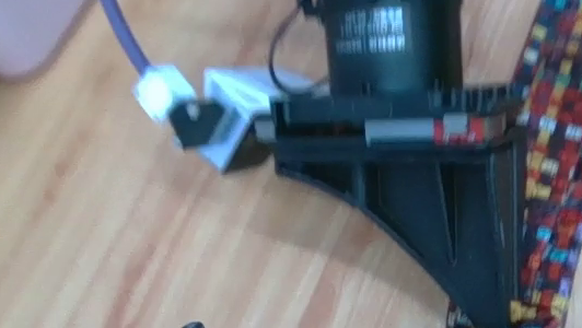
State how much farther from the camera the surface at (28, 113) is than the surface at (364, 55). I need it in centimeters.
17.6cm.
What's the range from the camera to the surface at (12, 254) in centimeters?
40.6cm.
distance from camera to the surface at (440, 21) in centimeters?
27.8cm.
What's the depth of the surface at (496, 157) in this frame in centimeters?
26.3cm.
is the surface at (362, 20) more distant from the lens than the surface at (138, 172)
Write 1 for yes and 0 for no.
0
